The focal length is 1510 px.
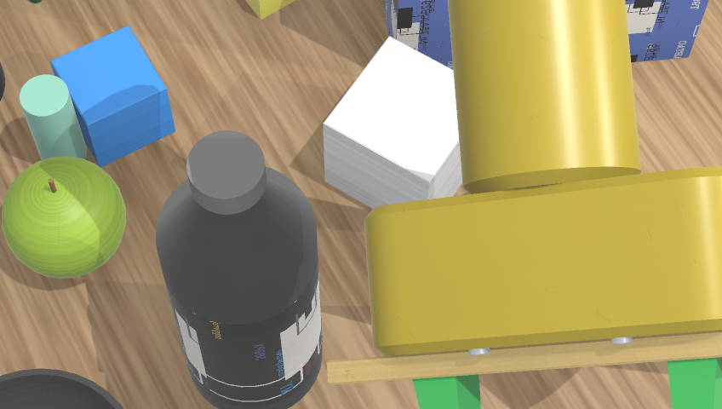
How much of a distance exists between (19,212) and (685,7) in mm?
355

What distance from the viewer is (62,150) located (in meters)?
0.775

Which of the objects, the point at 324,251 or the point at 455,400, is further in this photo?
the point at 324,251

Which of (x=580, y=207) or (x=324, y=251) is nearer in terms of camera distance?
(x=580, y=207)

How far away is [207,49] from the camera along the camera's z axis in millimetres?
832

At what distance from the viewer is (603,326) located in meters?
0.338

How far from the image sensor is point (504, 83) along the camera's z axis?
1.144 feet

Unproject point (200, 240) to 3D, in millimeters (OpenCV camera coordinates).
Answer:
(-64, 14, 600)

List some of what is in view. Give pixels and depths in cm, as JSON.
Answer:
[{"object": "bottle", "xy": [243, 276], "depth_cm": 60.7}, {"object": "cube", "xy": [116, 95], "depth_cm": 76.5}]

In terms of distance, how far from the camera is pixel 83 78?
0.770m

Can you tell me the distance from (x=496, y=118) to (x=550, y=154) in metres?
0.016

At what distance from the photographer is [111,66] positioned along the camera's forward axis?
773 millimetres

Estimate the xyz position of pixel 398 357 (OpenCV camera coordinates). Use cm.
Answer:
(0.9, 3.7, 36.6)

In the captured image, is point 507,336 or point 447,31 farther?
point 447,31

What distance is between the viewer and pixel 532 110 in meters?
0.346

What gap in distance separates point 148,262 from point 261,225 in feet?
0.617

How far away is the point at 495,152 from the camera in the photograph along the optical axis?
349 mm

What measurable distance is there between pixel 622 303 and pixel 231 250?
0.285m
